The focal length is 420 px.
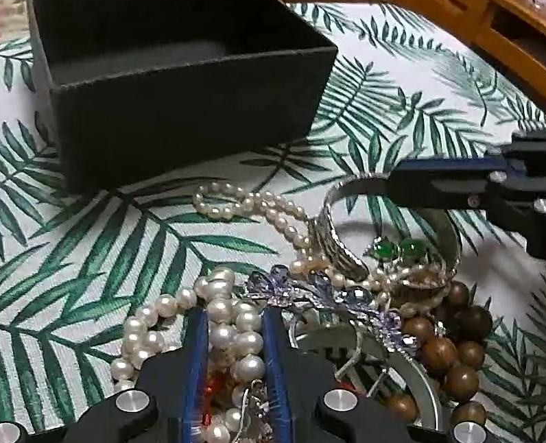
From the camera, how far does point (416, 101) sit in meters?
0.284

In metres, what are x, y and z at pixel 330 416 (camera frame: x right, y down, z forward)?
(0.012, 0.038, 0.076)

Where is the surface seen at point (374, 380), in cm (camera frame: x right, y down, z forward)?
(3.6, 5.5, 13.7)

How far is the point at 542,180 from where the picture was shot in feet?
0.438

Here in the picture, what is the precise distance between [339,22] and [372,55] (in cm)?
5.8

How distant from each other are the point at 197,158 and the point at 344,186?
6.8 centimetres

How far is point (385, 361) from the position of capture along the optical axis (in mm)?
132

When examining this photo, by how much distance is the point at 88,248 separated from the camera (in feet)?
0.505

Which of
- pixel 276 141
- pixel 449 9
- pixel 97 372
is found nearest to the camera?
pixel 97 372

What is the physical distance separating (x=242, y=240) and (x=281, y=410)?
100 millimetres

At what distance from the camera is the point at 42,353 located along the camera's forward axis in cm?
12.4

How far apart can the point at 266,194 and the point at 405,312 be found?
80 millimetres

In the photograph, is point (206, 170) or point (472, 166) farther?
point (206, 170)

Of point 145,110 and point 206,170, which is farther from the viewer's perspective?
point 206,170

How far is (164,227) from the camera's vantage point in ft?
0.555

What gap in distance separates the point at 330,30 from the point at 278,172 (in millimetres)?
193

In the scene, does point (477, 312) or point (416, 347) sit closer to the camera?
point (416, 347)

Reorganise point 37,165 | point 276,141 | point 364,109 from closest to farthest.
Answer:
point 37,165 < point 276,141 < point 364,109

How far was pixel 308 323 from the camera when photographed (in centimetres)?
13.3

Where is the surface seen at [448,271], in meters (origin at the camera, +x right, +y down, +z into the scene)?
(0.077, 0.022, 0.172)

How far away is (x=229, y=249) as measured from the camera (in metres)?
0.170

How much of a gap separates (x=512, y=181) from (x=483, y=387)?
0.086 metres

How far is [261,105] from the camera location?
18.6cm
